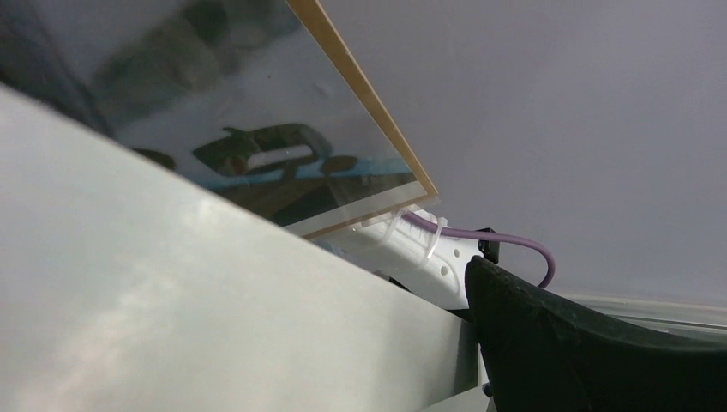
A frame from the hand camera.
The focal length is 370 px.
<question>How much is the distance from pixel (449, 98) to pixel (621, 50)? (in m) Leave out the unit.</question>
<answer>0.233</answer>
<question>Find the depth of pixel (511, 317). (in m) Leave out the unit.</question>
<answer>0.102</answer>
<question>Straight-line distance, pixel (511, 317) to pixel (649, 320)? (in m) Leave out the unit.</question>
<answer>0.821</answer>
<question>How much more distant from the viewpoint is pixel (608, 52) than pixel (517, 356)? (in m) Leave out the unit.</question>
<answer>0.389</answer>
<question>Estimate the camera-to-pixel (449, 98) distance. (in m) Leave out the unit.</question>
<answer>0.605</answer>
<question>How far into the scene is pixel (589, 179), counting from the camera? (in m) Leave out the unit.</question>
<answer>0.604</answer>
